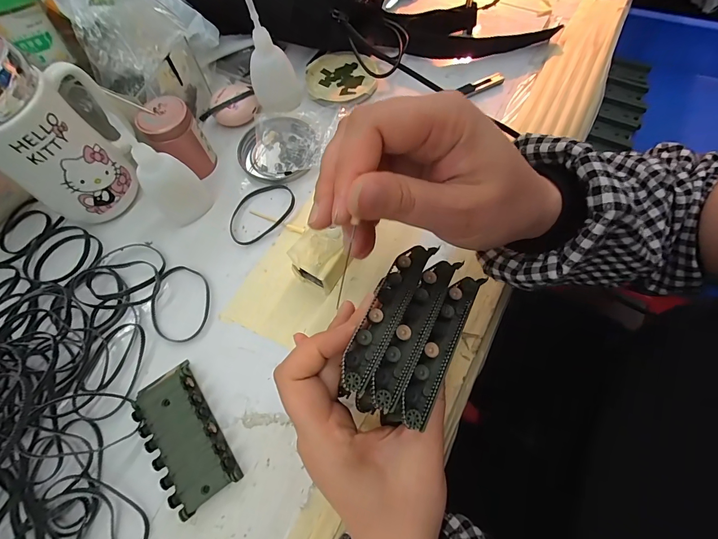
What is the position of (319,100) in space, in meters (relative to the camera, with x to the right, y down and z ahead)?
(-0.042, -0.182, 0.375)

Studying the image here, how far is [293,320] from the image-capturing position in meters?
0.29

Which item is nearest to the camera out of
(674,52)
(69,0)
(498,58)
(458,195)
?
(458,195)

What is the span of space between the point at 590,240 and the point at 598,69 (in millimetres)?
301

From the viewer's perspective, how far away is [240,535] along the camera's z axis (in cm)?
22.9

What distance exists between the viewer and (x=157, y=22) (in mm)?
323

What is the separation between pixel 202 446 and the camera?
241 mm

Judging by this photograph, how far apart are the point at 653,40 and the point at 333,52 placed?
1.781 feet

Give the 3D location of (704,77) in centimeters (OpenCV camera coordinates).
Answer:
(56.7, -31.6, 57.3)

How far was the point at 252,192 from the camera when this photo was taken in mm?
336

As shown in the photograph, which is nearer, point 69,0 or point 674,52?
point 69,0

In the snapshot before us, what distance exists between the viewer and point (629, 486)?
0.35 m

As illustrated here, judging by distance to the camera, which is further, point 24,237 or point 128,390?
point 24,237

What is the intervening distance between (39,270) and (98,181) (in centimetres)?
10.3

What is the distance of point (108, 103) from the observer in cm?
31.3

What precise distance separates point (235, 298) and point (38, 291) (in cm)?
16.8

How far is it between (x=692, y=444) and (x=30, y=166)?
62.4 cm

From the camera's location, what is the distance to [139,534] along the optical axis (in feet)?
0.75

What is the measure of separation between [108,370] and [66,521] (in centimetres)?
9.8

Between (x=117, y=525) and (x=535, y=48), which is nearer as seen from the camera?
(x=117, y=525)

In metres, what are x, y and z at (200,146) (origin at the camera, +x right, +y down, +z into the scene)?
(-0.149, -0.116, 0.329)

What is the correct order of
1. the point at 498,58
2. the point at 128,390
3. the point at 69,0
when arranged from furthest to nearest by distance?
1. the point at 498,58
2. the point at 69,0
3. the point at 128,390

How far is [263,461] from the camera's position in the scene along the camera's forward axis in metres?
0.25
